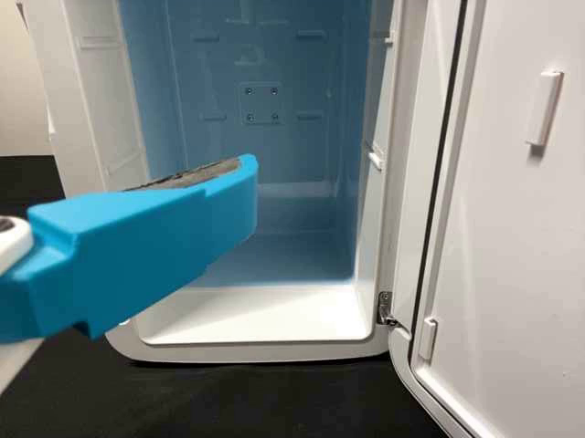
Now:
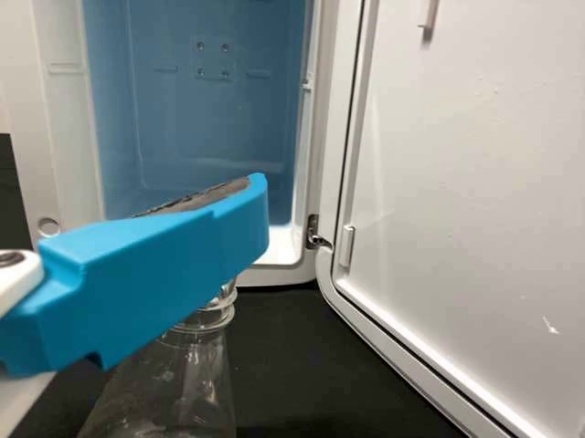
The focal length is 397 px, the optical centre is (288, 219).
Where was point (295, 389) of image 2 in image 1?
out of view
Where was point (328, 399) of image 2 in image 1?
out of view
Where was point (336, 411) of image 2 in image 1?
out of view
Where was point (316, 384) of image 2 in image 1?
out of view
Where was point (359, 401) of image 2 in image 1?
out of view
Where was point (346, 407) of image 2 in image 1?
out of view
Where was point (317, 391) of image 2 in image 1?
out of view
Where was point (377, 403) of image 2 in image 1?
out of view
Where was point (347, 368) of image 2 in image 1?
out of view
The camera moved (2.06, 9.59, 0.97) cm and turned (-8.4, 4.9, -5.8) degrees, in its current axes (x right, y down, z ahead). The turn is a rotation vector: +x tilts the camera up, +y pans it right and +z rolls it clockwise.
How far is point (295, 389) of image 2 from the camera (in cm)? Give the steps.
Same point in image 1: out of view, so can't triangulate
Estimated depth ≈ 22.7 cm
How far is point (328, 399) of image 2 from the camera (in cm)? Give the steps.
Same point in image 1: out of view, so can't triangulate
Estimated depth ≈ 22.5 cm
